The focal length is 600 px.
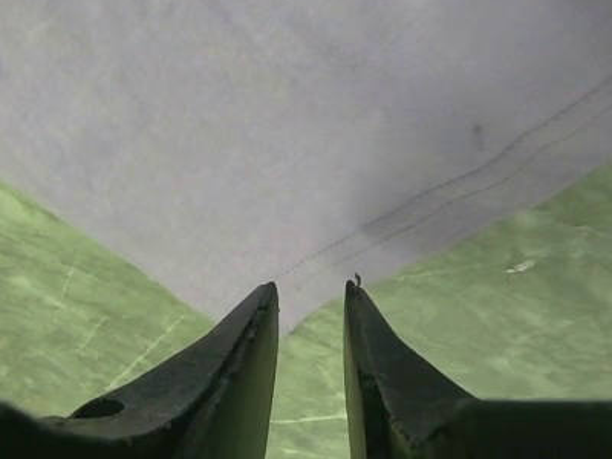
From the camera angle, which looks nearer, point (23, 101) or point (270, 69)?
point (270, 69)

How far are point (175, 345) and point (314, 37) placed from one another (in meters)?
0.154

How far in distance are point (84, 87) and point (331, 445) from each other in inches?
7.93

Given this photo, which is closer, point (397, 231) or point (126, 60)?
point (126, 60)

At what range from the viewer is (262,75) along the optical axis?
14.8 centimetres

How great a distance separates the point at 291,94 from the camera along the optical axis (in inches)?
5.89

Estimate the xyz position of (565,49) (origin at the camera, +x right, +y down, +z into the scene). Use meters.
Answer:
(0.056, -0.039, 0.127)

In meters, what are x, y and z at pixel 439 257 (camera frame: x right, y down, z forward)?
(0.041, 0.009, 0.181)

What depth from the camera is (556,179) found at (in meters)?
0.152

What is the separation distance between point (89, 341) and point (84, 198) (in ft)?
0.298

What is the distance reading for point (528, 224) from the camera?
6.48 inches

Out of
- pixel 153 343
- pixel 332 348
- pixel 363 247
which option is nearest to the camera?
pixel 363 247

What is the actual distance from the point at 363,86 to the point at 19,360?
0.225m

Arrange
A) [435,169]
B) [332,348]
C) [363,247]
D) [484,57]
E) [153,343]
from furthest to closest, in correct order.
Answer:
1. [153,343]
2. [332,348]
3. [363,247]
4. [435,169]
5. [484,57]

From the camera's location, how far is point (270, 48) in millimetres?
142

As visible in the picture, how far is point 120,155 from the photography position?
17.7cm

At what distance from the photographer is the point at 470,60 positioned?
13.3 cm

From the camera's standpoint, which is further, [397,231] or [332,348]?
[332,348]

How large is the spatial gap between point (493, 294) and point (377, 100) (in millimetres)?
79

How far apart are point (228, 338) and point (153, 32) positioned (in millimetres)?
79

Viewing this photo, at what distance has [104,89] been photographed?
0.160 m

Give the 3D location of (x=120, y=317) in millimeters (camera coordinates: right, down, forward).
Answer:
(-73, 35, 240)

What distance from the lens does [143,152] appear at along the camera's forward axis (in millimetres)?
174
